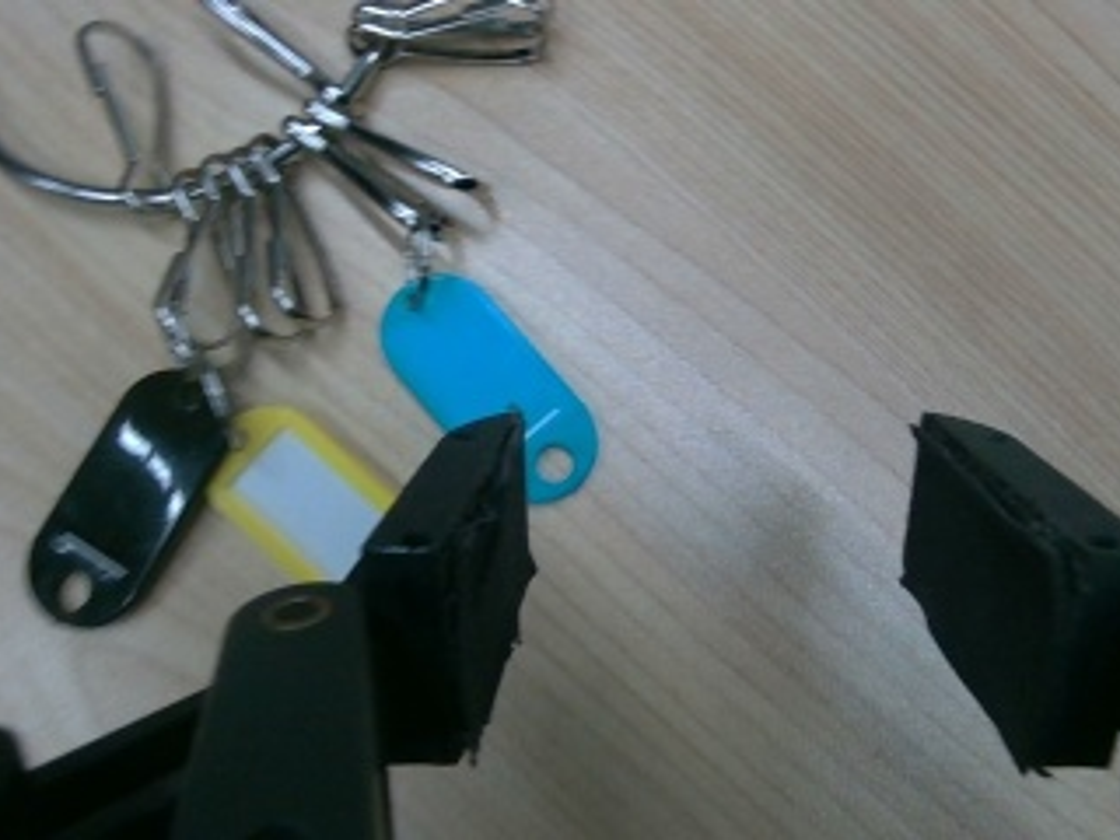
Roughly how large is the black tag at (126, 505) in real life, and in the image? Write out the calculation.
Real span: about 4.4 cm
Opposite edges: (60, 617), (197, 388)
Span in the image = sqrt((197 - 60)^2 + (617 - 388)^2) = 267 px
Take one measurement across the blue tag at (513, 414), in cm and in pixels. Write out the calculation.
Real span: about 4.8 cm
Opposite edges: (401, 291), (578, 485)
Span in the image = sqrt((578 - 401)^2 + (485 - 291)^2) = 263 px
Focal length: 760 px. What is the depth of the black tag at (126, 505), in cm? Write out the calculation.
Distance from the camera = focal length * real span / span in the image = 760 * 4.4 / 267 = 12.5 cm
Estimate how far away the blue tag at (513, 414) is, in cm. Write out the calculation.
Distance from the camera = focal length * real span / span in the image = 760 * 4.8 / 263 = 13.9 cm
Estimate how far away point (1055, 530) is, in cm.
7.1
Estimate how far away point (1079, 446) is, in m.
0.144
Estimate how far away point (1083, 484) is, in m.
0.143
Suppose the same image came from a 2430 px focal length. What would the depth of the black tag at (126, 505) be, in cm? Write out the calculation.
Distance from the camera = focal length * real span / span in the image = 2430 * 4.4 / 267 = 40.0 cm
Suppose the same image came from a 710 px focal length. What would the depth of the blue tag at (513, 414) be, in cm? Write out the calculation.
Distance from the camera = focal length * real span / span in the image = 710 * 4.8 / 263 = 13.0 cm
